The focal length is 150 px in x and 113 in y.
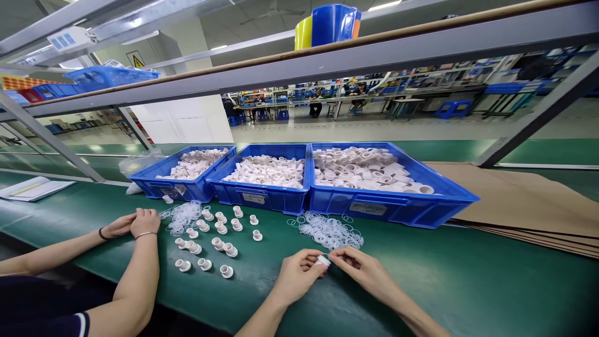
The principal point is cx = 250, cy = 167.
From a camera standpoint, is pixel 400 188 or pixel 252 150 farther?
pixel 252 150

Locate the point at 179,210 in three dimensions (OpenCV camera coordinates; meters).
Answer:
(-0.291, 0.234, 0.601)

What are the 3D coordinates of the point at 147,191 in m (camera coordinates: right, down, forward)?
(-0.497, 0.154, 0.709)

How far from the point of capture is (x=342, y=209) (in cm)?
48.7

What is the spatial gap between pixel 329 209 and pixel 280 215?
0.17m

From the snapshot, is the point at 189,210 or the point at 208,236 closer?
the point at 208,236

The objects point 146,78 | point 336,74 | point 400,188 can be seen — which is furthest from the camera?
point 146,78

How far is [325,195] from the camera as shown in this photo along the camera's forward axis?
45.9 centimetres

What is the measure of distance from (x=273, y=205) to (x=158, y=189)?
0.52 meters

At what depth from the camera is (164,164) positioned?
0.81 m

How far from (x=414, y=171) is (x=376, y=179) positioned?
0.11 meters

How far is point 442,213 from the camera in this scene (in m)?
0.39

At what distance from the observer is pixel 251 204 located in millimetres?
574

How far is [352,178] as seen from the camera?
0.56m

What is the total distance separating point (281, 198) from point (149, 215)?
475mm

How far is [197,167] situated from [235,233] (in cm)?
50.5

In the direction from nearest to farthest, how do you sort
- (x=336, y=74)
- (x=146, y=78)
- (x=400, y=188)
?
(x=400, y=188)
(x=336, y=74)
(x=146, y=78)

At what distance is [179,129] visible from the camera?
251.4 centimetres

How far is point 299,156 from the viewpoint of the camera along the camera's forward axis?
82.2 centimetres

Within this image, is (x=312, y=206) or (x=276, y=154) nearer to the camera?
(x=312, y=206)

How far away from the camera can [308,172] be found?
0.50 meters

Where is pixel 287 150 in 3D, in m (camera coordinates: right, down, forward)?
(0.219, -0.133, 0.850)

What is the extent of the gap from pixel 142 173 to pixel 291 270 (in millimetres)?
759
